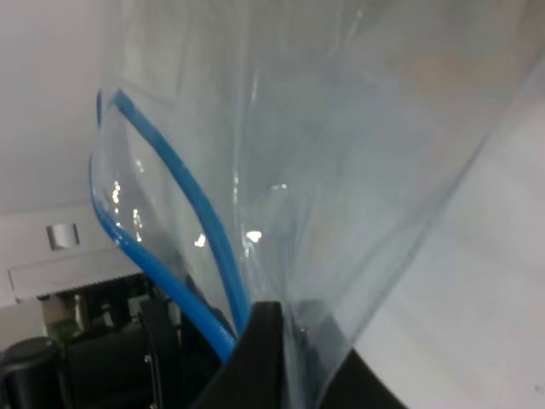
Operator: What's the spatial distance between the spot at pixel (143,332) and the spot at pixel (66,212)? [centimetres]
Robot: 128.9 cm
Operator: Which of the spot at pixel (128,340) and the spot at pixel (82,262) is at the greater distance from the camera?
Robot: the spot at pixel (82,262)
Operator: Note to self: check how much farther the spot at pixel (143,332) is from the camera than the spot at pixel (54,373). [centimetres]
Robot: 55.9 cm
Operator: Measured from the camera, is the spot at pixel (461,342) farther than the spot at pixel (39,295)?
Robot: no
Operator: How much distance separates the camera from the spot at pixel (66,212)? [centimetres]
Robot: 180.7 cm
